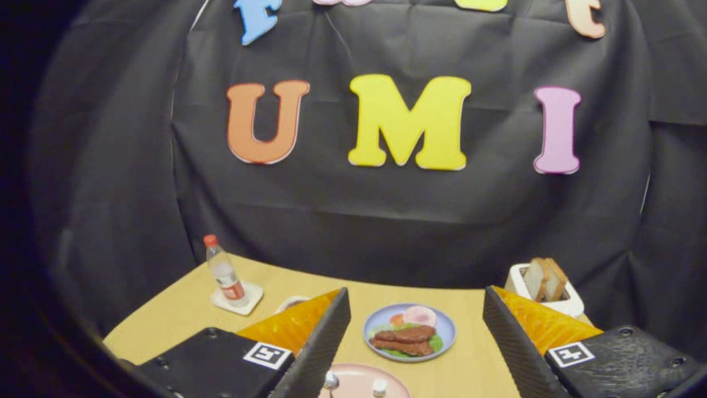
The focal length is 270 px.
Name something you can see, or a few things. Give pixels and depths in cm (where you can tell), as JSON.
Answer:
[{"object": "small clear bottle", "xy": [224, 273]}, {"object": "desk", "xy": [458, 392]}, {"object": "blue plate", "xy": [409, 331], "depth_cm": 49.3}, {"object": "white holder", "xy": [547, 292], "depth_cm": 38.4}]

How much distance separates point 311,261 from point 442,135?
64.0 centimetres

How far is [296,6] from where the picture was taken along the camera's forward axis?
0.733 meters

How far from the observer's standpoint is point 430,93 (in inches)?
27.46

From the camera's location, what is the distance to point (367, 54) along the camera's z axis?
71.8 cm

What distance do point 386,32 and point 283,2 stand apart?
1.636 ft

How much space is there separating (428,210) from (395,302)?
32.5 centimetres

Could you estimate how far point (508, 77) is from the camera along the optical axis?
0.620 metres

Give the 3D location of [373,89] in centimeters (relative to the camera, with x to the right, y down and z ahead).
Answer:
(4.6, -37.6, 73.9)

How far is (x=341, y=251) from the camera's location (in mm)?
863

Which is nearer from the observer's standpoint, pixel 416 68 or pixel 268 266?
pixel 416 68

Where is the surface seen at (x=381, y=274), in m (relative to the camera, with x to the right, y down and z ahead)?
(0.083, 0.290, 0.851)

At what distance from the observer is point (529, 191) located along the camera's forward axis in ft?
2.197

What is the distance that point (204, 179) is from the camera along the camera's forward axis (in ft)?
3.033

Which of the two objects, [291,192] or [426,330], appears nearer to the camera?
[426,330]

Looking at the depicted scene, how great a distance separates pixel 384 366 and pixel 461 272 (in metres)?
0.483

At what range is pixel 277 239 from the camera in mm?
912

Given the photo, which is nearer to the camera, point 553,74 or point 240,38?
point 553,74
